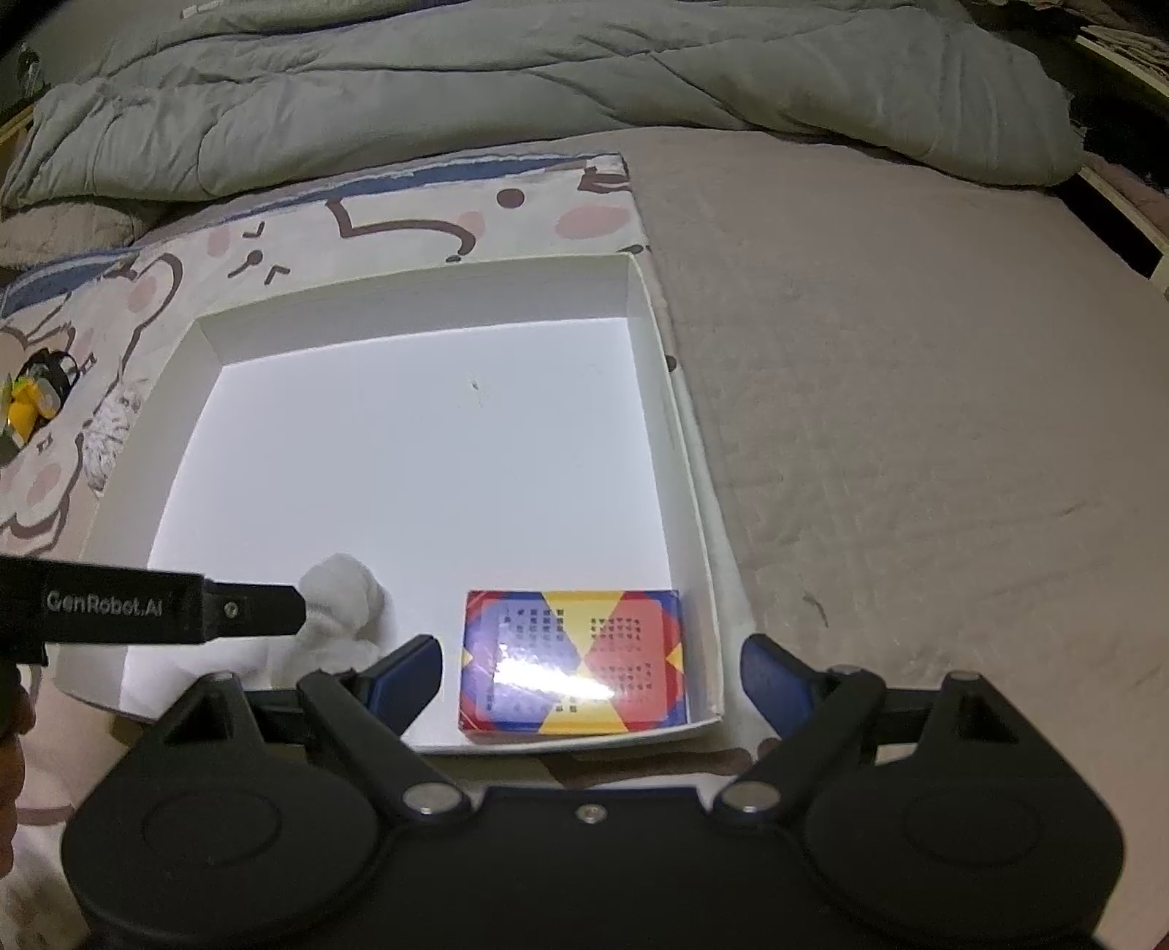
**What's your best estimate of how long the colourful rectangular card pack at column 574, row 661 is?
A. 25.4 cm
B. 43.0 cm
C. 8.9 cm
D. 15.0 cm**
C. 8.9 cm

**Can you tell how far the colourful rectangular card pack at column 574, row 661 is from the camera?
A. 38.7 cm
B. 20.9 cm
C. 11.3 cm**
B. 20.9 cm

